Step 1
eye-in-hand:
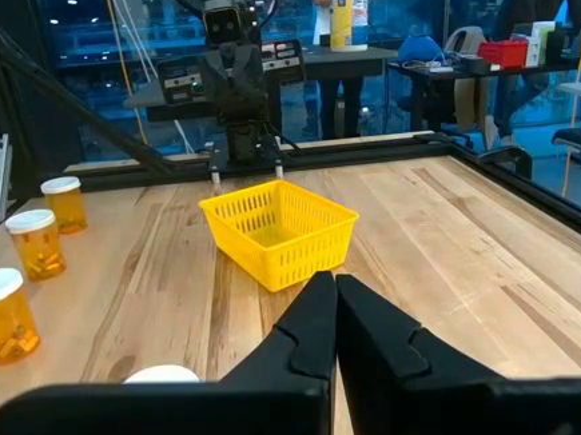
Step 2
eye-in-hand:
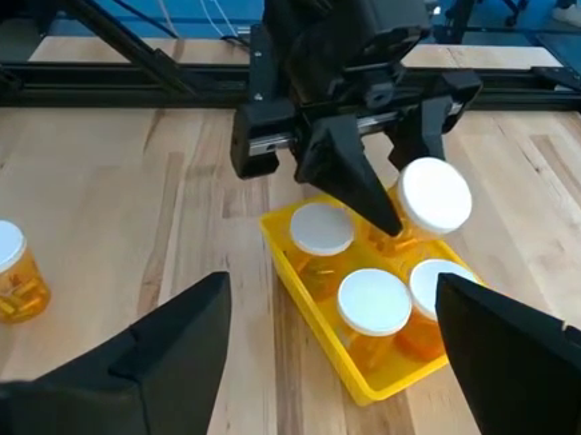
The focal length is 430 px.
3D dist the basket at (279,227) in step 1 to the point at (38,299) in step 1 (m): 0.270
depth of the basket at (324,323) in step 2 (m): 0.259
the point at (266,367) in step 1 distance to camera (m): 0.061
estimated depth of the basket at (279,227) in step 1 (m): 0.539
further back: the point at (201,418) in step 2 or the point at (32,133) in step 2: point at (32,133) in step 2
